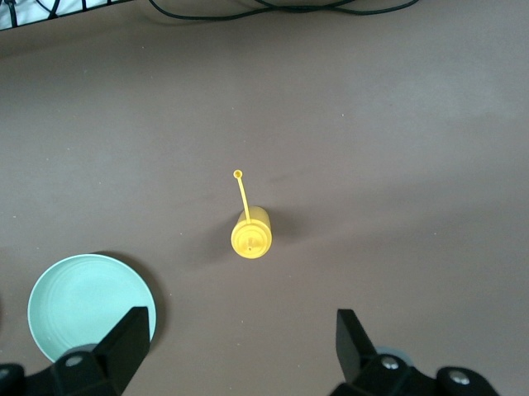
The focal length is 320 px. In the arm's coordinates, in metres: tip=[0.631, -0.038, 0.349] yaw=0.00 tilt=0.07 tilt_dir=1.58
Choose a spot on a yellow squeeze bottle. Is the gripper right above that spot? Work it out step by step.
Yellow squeeze bottle: pixel (252, 231)
Spot straight below the gripper: (255, 243)
Offset right in the image ≈ -0.004 m
Offset up in the image ≈ 0.014 m
Image right, in the arm's axes = (cos(yaw), sin(yaw)) = (cos(0.00), sin(0.00)) = (1.000, 0.000)
Image up, in the arm's axes = (-sin(yaw), cos(yaw)) = (0.000, 1.000)
Move = offset right × image right + offset up × image up = -0.004 × (1.000, 0.000) + 0.014 × (0.000, 1.000) = (-0.004, 0.014) m
New position = tip + move = (0.631, -0.038) + (-0.004, 0.014) = (0.627, -0.024) m
Length of the move = √((-0.004)² + 0.014²) = 0.015 m
Lined up (within 0.02 m)? 0.015 < 0.02, so yes
